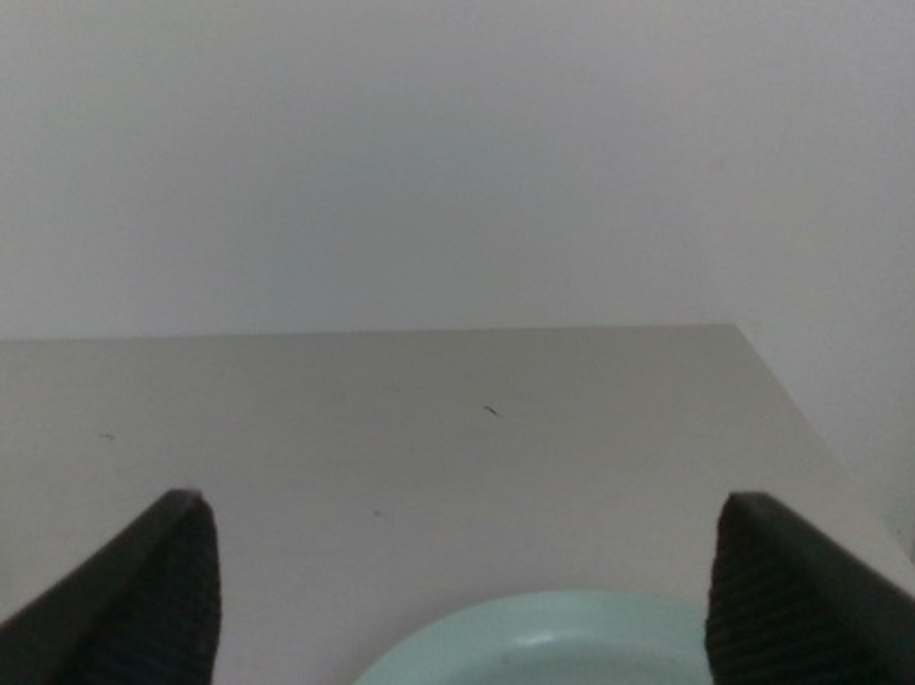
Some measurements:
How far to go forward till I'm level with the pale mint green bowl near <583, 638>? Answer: approx. 0.198 metres
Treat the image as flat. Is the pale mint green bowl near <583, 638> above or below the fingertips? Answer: below
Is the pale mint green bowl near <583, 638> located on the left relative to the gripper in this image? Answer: no
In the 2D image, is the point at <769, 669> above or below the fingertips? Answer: below
